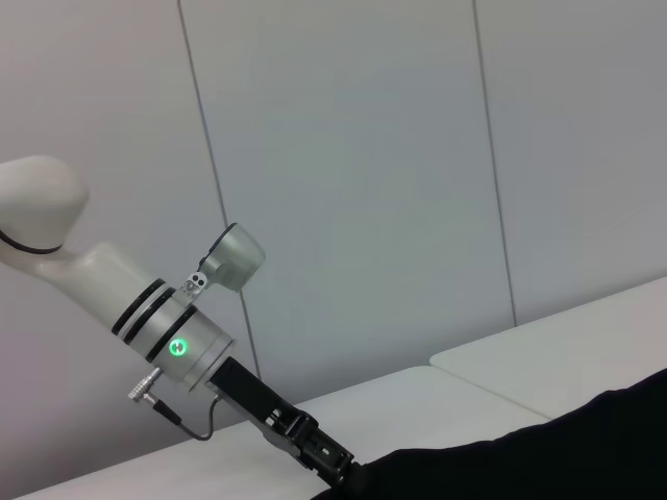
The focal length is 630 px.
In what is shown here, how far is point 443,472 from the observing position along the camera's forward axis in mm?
532

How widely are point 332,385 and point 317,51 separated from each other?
444 millimetres

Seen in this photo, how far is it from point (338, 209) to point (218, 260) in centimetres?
33.4

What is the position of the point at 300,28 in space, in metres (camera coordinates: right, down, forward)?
(-0.049, -0.281, 0.797)

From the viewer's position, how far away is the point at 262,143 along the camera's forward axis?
0.800m

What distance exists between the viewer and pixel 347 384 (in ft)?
2.863

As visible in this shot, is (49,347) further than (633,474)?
Yes

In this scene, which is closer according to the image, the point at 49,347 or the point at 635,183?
the point at 49,347

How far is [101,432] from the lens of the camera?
77.5 cm

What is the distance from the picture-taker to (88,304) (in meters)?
0.490

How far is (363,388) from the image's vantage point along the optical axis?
80.0cm

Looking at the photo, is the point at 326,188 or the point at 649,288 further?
the point at 649,288

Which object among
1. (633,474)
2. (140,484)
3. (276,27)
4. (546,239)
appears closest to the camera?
(633,474)

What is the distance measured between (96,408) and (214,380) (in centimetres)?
34.4

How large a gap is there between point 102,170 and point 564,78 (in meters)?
0.651

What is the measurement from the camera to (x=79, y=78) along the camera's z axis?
72.7 centimetres

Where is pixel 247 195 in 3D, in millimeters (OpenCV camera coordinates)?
(-117, -72, 802)

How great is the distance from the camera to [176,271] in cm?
78.6

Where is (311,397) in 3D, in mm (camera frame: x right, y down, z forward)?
(-39, 197, 857)

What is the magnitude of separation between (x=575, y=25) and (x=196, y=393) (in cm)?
73.9

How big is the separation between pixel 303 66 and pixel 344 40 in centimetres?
6.5

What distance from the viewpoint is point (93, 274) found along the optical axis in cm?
48.7

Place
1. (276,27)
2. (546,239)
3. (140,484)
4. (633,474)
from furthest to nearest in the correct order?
(546,239)
(276,27)
(140,484)
(633,474)
